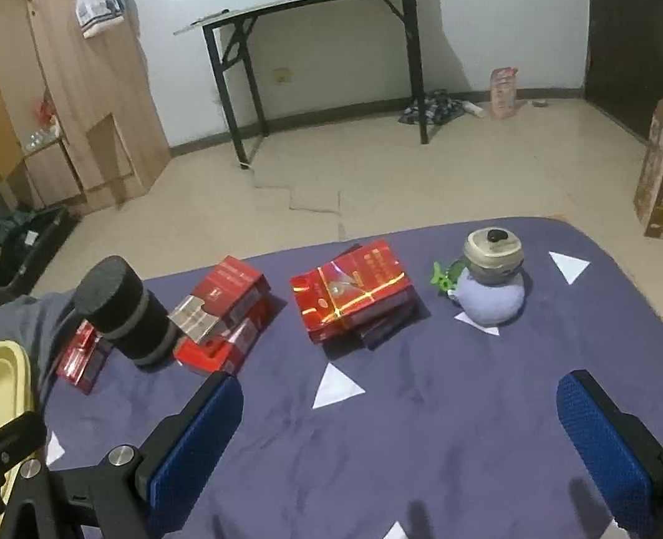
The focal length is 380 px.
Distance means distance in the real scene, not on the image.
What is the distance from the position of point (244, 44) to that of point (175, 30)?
1.399 ft

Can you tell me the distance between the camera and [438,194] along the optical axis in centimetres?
138.6

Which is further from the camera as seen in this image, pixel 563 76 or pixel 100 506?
pixel 563 76

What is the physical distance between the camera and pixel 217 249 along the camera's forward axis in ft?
4.639

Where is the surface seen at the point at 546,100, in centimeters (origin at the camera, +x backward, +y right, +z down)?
(-175.6, 114.8, -93.9)

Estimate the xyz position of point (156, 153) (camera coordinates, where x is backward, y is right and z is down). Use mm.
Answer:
(-1939, -985, -626)

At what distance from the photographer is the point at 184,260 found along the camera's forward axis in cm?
140.4

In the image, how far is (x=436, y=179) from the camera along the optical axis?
1.460 m

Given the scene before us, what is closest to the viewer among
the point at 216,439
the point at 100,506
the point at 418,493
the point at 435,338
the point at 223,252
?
the point at 100,506

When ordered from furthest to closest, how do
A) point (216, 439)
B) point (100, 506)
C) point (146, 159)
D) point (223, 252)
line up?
point (146, 159)
point (223, 252)
point (216, 439)
point (100, 506)

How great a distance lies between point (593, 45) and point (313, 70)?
1.507 metres

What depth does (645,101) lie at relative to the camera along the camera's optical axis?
3.951 ft

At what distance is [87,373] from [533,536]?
1.574 feet

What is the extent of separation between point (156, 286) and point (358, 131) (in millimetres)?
1606

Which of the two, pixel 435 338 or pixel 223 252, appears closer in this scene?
pixel 435 338

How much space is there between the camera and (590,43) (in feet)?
4.754

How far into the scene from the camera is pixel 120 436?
345 mm

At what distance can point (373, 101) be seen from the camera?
1.956m

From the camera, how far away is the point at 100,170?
5.523 feet

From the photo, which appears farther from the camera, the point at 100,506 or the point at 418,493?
the point at 418,493

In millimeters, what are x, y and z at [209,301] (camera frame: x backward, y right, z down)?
(-370, -120, 31)

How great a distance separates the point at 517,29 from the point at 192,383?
207.7 cm

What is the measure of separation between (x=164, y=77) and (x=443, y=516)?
224.7 centimetres
